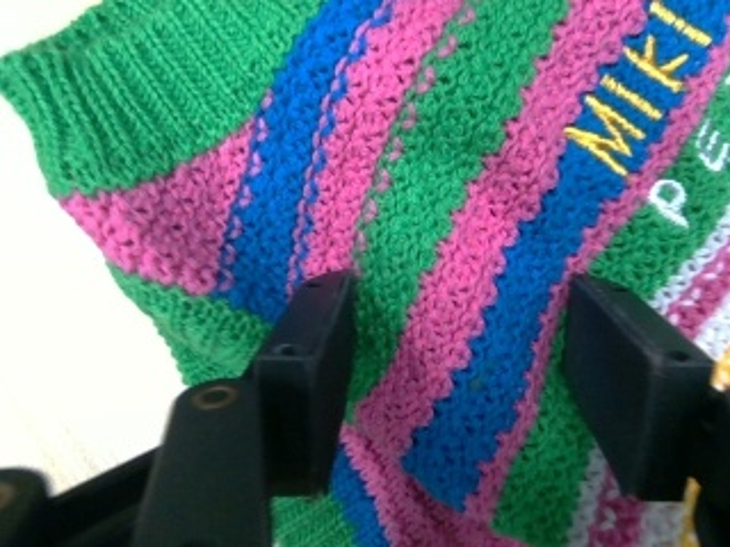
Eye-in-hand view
Prompt: distance from camera to the point at (160, 151)?
Response: ~0.100 m

Prompt: Distance of the hat located at (441, 172) from the lens?
Response: ~0.094 m

Prompt: Let me know the depth of the point at (343, 409).
Response: ~0.085 m

Prompt: Work out which of the point at (523, 233) and the point at (106, 413) is closer to the camera.
Response: the point at (523, 233)

Prompt: How far is the point at (523, 233) located from the hat located at (441, 172)?
Response: ~0.020 m

